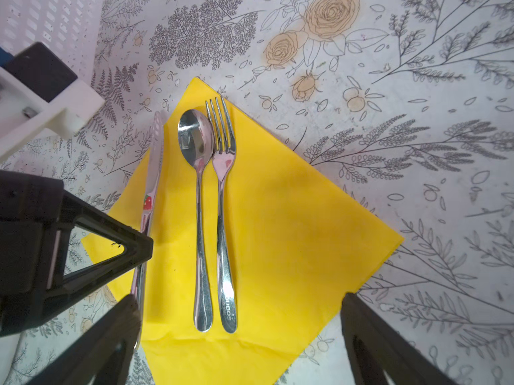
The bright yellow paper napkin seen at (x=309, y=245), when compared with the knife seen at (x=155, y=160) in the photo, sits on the right.
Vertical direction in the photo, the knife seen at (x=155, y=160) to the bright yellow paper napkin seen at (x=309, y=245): down.
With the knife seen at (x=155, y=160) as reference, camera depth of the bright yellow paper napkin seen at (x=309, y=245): closer.
